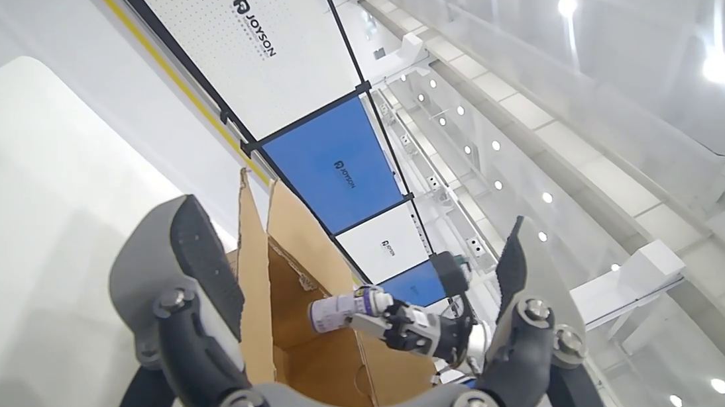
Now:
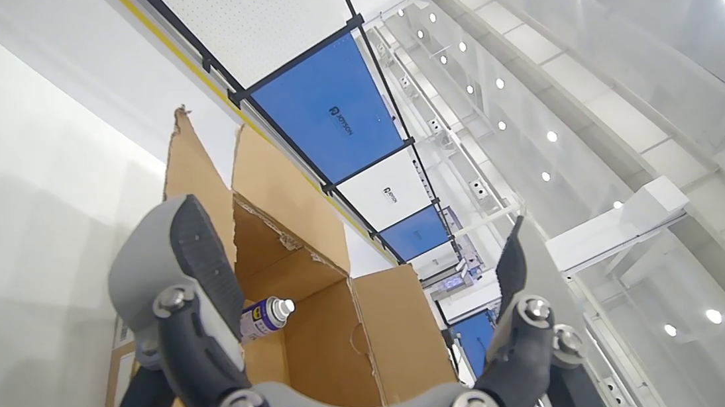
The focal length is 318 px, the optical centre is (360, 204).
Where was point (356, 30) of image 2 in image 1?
[363, 94]
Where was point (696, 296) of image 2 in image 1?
[700, 365]
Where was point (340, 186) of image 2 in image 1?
[339, 237]
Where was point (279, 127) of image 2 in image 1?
[285, 176]
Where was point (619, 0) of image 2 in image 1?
[606, 74]
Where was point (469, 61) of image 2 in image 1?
[467, 124]
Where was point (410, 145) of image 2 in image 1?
[409, 200]
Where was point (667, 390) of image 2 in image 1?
out of view
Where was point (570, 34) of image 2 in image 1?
[562, 104]
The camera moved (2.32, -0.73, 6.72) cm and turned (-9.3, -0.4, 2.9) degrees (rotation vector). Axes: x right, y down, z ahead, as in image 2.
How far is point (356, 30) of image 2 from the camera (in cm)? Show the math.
In image 1: (363, 94)
Lens distortion: small
Without the rotation = (363, 94) rotated by (9.3, 0.4, -2.9) degrees = (358, 32)
Parallax in x = 358 - 356 = 2 px, too small to triangulate
Depth by eye ≈ 237.3 cm
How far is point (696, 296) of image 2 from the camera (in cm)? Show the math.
In image 1: (700, 365)
Lens distortion: too large to triangulate
Depth by eye ≈ 414.4 cm
